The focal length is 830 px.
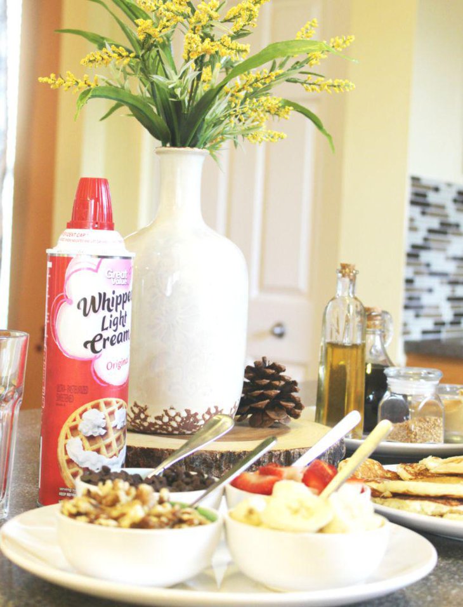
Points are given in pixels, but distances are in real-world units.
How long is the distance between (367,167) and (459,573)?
2.43m

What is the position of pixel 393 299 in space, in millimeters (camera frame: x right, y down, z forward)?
(581, -15, 2990)

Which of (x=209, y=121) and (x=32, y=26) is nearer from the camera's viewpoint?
(x=209, y=121)

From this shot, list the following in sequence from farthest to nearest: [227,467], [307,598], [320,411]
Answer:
[320,411], [227,467], [307,598]

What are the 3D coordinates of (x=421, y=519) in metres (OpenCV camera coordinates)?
(0.18, 0.20, 0.79)

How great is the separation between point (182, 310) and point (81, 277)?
0.19 metres

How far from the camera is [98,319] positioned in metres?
0.79

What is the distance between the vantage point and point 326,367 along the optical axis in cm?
122

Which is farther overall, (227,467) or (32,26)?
(32,26)

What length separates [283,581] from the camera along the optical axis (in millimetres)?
586

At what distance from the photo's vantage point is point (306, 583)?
1.91 feet

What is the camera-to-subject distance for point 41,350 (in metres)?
3.92

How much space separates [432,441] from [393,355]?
189 centimetres

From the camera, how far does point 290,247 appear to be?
3.26 meters

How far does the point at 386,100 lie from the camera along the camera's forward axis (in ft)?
9.78

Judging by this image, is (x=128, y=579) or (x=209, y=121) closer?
(x=128, y=579)

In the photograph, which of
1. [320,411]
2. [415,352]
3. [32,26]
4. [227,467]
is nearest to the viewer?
[227,467]

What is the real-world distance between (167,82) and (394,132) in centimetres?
216

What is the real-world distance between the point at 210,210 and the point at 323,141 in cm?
57

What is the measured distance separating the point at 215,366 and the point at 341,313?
311 mm

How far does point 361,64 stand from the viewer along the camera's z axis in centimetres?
300

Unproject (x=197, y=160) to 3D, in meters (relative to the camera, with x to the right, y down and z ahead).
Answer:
(-0.04, -0.18, 1.03)

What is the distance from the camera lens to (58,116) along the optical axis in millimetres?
3754
